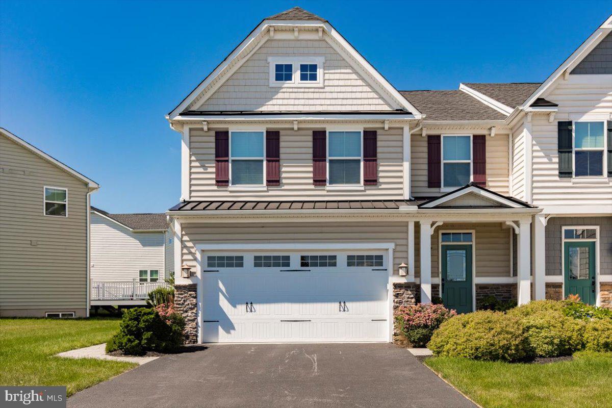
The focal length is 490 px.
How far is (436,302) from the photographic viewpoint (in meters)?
13.7

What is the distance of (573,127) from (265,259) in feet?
30.5

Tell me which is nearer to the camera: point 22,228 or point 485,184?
point 485,184

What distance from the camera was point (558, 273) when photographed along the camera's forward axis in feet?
45.2

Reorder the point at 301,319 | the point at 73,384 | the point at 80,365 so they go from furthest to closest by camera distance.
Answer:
the point at 301,319 > the point at 80,365 > the point at 73,384

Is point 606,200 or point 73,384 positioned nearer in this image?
point 73,384

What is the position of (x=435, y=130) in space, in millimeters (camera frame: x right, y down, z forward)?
(3859, -2200, 14742)

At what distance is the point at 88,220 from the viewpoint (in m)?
22.7

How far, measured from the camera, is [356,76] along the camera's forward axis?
1416 cm

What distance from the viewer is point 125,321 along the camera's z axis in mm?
11312

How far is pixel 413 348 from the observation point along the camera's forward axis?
1211cm

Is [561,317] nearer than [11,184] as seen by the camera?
Yes

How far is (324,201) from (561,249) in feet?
22.3

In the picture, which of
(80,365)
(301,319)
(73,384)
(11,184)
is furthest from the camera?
(11,184)

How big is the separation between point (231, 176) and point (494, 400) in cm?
900

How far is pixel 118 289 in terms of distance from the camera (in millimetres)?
24547

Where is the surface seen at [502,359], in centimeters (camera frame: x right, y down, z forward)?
(403, 319, 1012)

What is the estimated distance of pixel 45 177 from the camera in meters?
21.7

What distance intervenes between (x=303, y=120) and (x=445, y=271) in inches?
239

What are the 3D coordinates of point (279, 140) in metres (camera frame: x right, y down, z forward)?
(-0.76, -1.80, 13.98)

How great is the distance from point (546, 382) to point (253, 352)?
6.33 m

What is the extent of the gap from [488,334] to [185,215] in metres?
7.86

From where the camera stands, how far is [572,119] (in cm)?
1376
